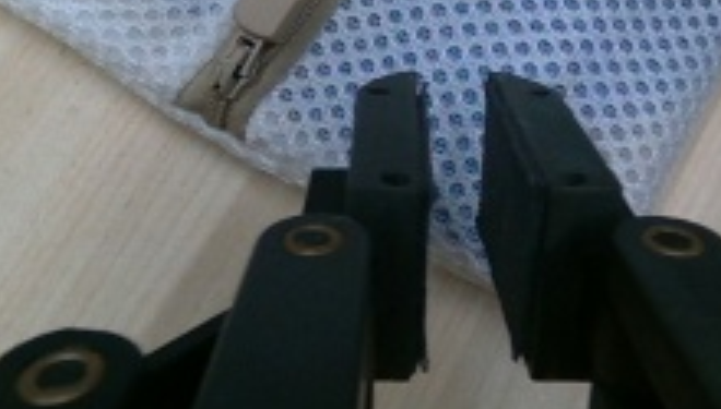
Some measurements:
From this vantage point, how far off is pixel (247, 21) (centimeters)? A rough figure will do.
About 13 cm
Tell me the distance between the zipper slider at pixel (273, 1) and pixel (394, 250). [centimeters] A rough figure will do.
About 7 cm
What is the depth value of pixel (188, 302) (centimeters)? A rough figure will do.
About 13 cm
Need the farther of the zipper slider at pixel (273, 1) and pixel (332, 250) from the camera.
The zipper slider at pixel (273, 1)
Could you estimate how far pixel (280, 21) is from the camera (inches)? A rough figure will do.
About 5 in
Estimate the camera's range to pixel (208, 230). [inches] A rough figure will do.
About 5 in
